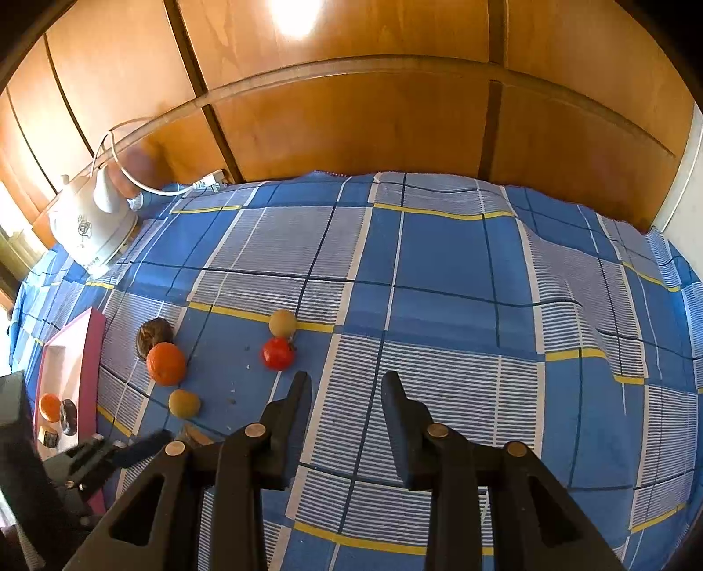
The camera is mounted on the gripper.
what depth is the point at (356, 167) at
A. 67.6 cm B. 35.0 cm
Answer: B
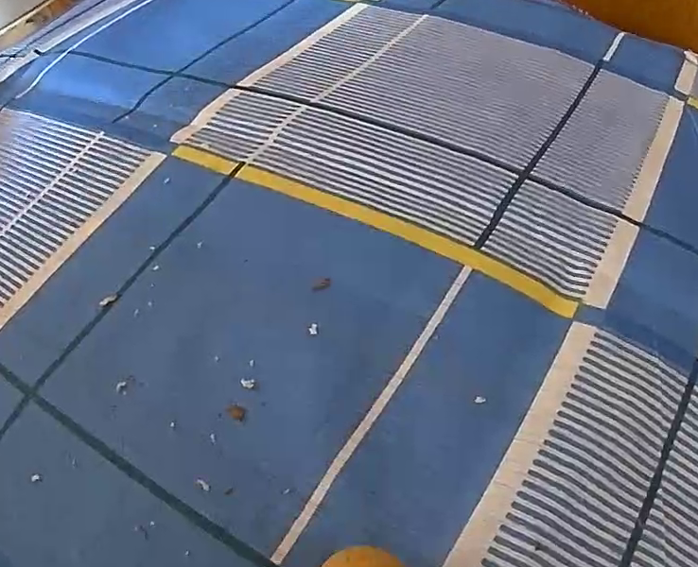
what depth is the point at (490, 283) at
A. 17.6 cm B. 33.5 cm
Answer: A
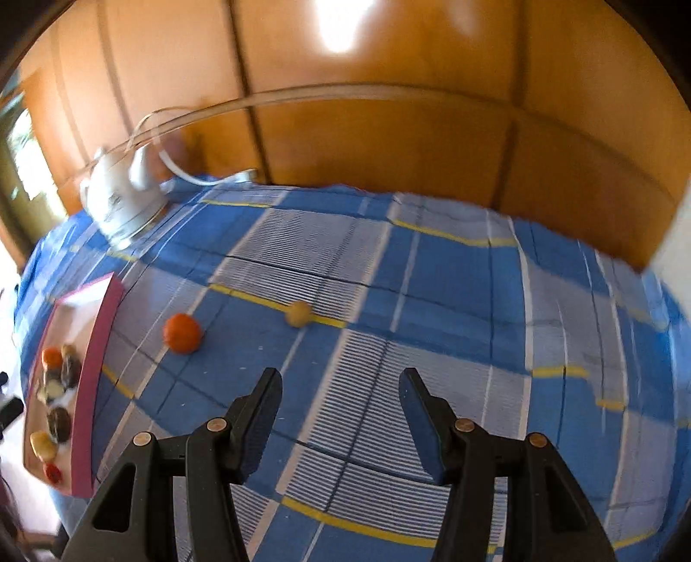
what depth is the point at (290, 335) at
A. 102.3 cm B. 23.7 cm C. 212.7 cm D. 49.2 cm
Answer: B
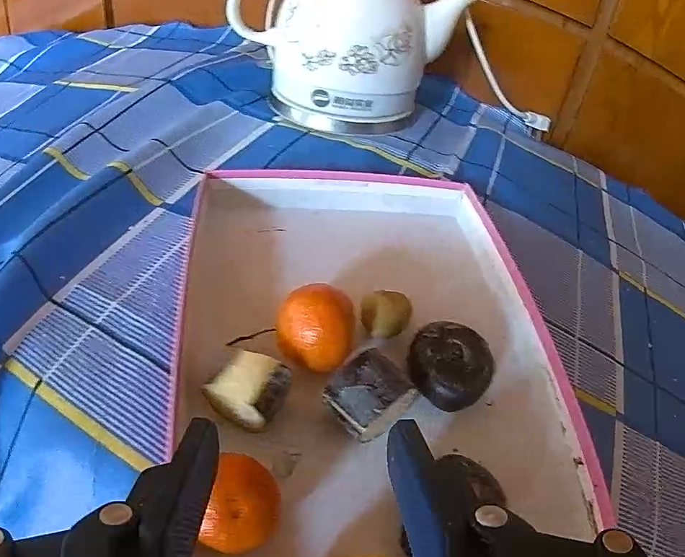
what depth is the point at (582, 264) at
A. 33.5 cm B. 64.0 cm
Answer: A
